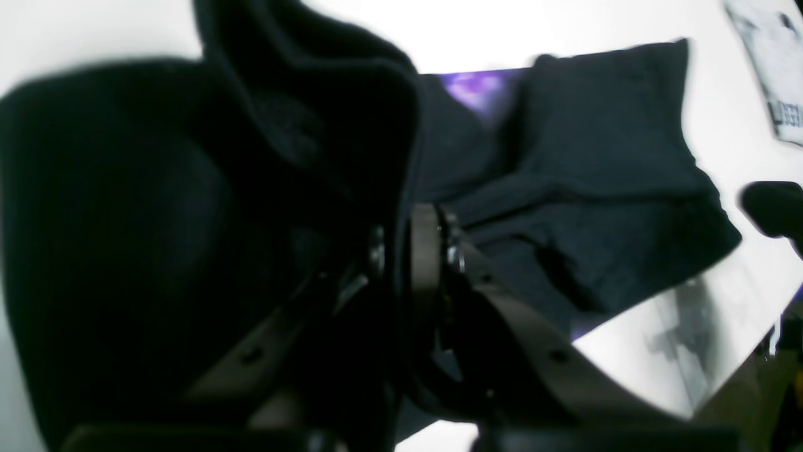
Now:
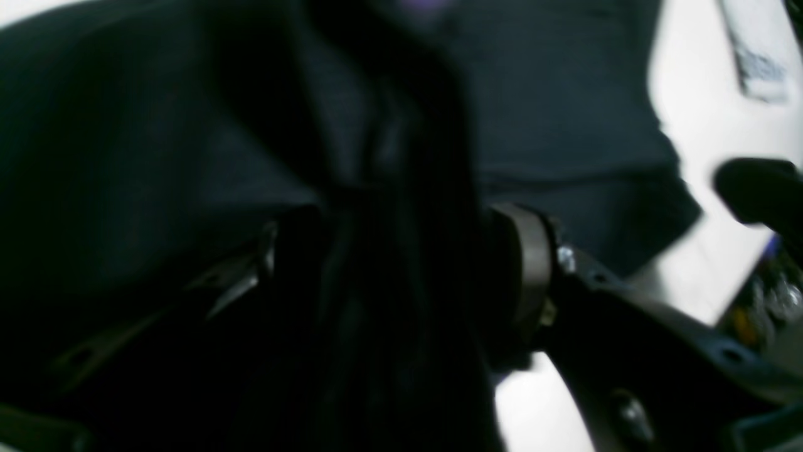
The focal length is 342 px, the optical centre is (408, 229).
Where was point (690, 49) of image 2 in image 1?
[722, 102]
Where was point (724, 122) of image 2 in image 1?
[761, 163]
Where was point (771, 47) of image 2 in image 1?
[799, 96]
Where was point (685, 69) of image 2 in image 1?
[718, 117]
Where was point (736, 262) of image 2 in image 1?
[782, 287]
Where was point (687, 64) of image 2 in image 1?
[720, 114]
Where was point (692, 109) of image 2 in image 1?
[728, 150]
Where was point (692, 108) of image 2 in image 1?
[728, 149]
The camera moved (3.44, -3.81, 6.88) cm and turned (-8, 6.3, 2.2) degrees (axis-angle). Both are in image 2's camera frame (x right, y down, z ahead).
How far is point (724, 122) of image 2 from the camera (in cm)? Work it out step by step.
In image 1: (761, 163)
Lens distortion: too large to triangulate
Depth ≈ 36.5 cm
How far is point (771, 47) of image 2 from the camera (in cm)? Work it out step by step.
In image 1: (799, 96)
Lens distortion: too large to triangulate
Depth ≈ 41.2 cm
